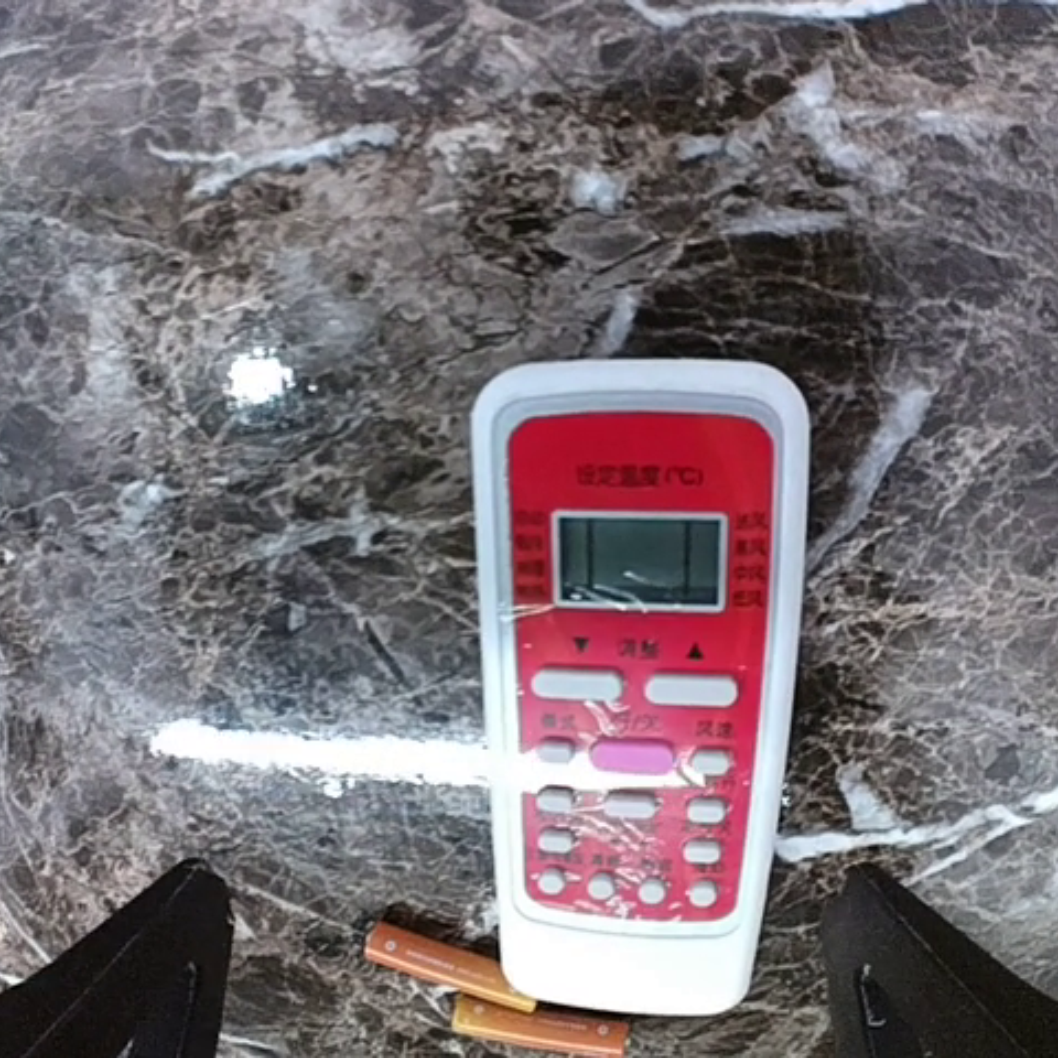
1. distance camera the remote
Maybe 11.5 cm.
2. Would you say the remote is wider than 4 cm?
Yes
